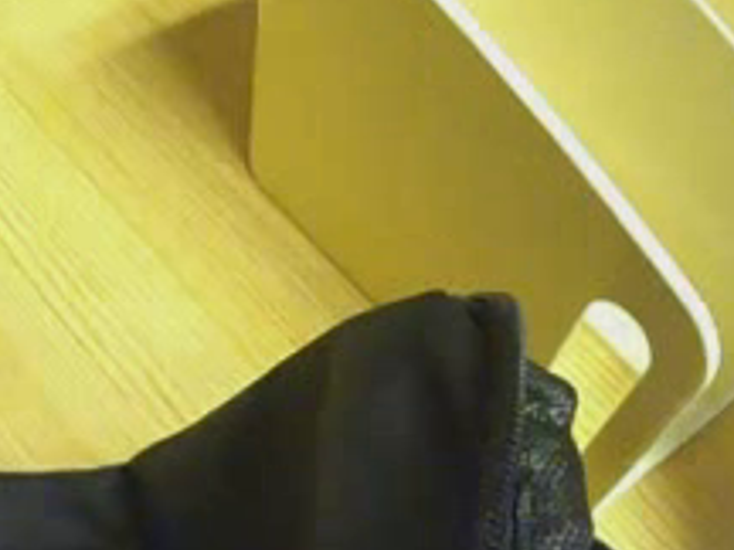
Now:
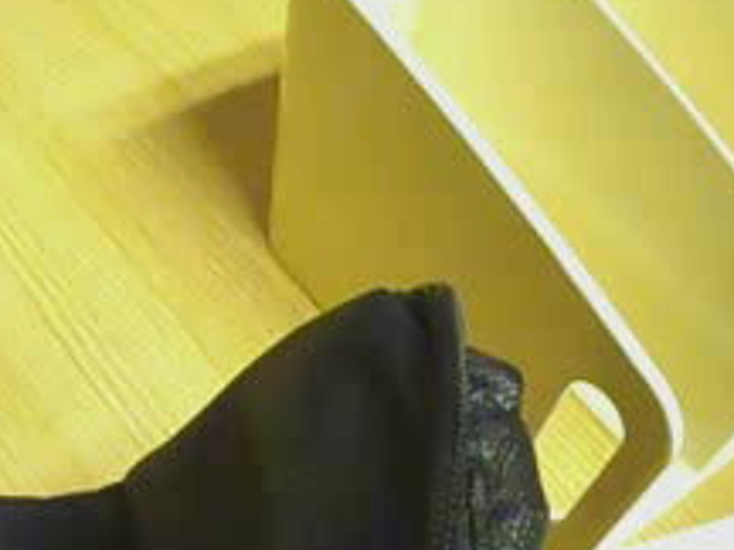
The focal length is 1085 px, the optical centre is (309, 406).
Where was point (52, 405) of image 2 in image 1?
[23, 349]
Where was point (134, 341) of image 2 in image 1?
[108, 277]
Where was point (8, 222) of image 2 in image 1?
out of view
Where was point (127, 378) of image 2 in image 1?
[103, 317]
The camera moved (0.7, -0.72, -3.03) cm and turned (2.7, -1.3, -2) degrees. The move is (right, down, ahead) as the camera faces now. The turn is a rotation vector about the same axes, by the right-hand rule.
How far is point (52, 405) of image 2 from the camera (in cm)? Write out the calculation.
Match in image 1: (23, 349)
Lens distortion: too large to triangulate
Depth by eye ≈ 40.5 cm
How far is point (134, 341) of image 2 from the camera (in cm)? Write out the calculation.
Match in image 1: (108, 277)
Lens distortion: too large to triangulate
Depth by eye ≈ 42.4 cm
